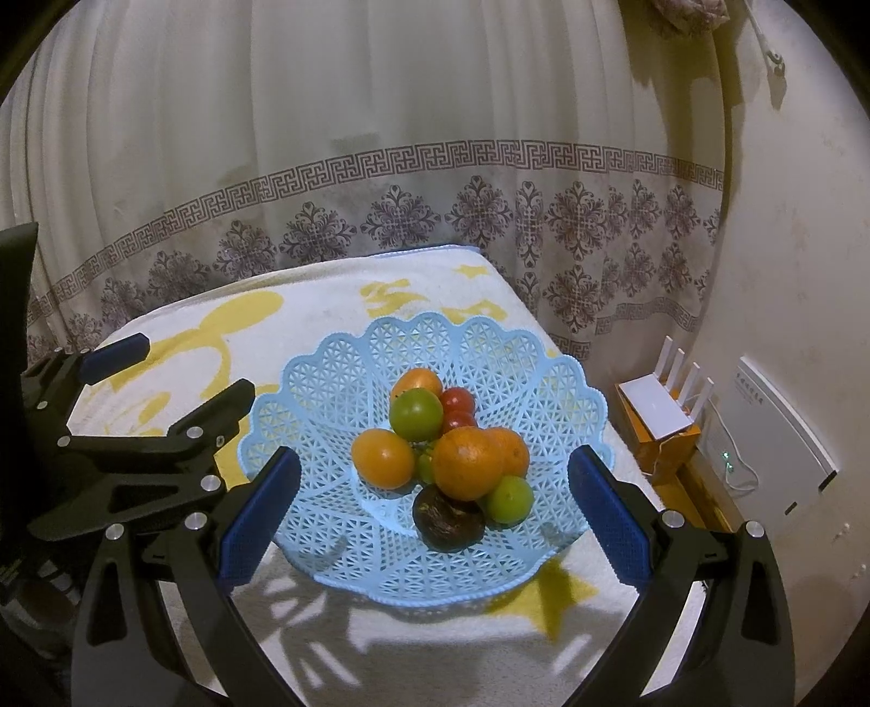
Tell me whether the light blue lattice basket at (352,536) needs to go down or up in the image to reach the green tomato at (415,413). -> up
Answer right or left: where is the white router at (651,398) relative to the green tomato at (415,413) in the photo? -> right
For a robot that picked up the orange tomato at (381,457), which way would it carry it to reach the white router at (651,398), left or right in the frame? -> right
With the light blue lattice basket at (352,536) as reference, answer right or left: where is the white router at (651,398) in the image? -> right
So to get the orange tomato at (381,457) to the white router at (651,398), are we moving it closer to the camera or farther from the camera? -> farther
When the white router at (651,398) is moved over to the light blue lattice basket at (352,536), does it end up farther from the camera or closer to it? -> closer
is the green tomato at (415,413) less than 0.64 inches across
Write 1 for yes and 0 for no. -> 0
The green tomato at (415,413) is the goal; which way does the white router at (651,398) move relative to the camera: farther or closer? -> closer
